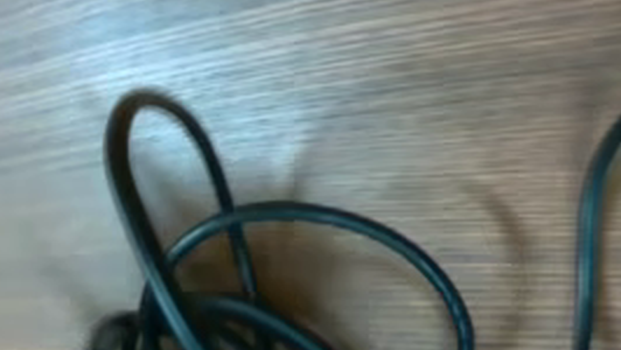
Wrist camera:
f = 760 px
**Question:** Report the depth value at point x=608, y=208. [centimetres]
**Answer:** approx. 24.3 centimetres

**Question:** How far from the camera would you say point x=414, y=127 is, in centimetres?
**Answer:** approx. 27.3 centimetres

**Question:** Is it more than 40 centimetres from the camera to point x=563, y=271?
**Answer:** nope

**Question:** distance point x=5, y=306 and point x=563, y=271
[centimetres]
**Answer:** approx. 27.4 centimetres

